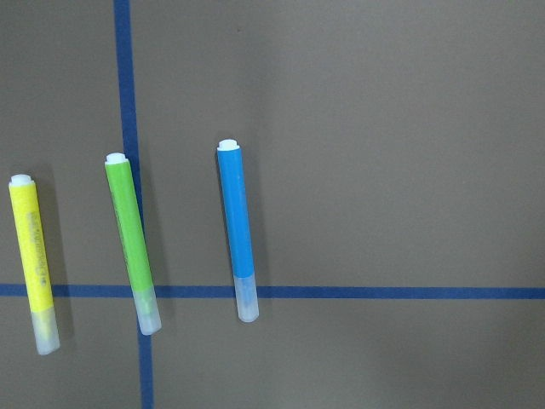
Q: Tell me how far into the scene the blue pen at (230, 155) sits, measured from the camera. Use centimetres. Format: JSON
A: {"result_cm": 26.0}
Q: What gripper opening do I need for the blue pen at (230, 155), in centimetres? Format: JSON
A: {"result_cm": 1.5}
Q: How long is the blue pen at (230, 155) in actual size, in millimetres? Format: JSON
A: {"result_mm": 134}
